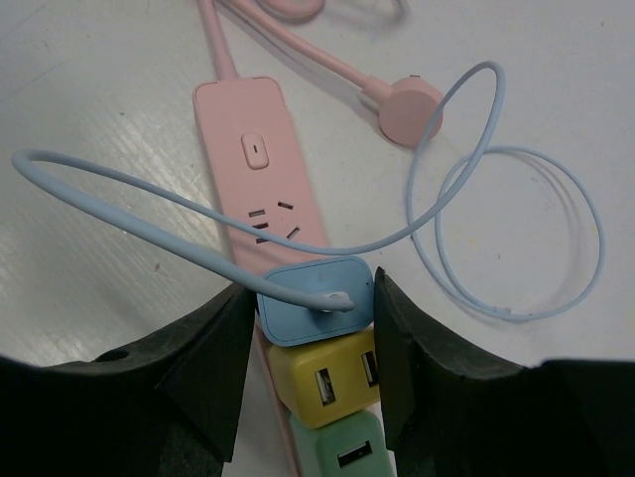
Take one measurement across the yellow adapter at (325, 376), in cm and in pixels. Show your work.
Actual size ≈ 2.5 cm
Endpoints: (319, 341), (334, 420)
Size in pixels = √((334 − 319)² + (420 − 341)²) = 80 px
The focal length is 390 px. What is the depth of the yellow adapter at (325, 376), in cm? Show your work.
Depth = focal length × actual size / size in pixels = 390 × 2.5 / 80 = 12.2 cm
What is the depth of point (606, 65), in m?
0.292
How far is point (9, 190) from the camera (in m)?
0.163
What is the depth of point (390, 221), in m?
0.218
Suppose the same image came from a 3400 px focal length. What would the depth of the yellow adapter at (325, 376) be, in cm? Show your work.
Depth = focal length × actual size / size in pixels = 3400 × 2.5 / 80 = 106.2 cm
